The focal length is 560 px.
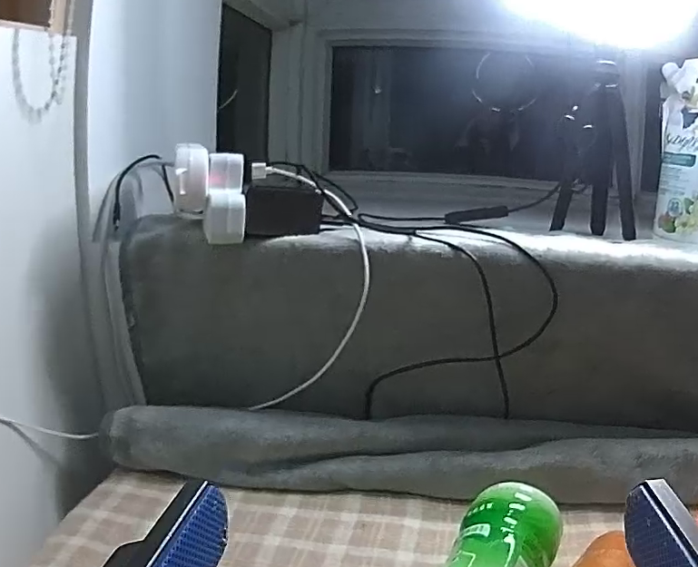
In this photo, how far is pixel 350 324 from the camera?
17.78 inches

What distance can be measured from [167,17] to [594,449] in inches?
25.27

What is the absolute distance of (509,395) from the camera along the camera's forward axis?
44.2cm

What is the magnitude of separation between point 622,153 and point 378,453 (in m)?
0.354

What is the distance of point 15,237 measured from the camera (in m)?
0.408

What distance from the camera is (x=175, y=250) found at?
47.3 cm

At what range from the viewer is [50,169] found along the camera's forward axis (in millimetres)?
444

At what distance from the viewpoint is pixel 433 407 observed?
45.8 centimetres

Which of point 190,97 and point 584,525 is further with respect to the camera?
point 190,97

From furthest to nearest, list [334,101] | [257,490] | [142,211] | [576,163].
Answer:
[334,101], [142,211], [576,163], [257,490]

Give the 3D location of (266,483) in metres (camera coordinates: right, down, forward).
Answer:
(-0.070, 0.161, 0.432)

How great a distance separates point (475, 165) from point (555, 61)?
296 mm

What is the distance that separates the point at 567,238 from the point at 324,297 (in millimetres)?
210

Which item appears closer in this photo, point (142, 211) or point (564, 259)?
point (564, 259)

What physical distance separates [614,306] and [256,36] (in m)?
0.908

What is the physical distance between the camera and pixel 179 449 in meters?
0.442

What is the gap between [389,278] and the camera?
17.35 inches

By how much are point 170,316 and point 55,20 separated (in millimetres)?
299

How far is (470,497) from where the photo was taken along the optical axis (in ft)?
1.350

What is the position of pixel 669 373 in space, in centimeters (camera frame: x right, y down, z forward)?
(26.7, 7.2, 40.9)

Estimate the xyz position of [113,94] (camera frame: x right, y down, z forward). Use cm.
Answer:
(-24.3, -19.3, 51.1)

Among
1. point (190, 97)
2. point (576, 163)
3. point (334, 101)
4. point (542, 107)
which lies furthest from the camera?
point (334, 101)
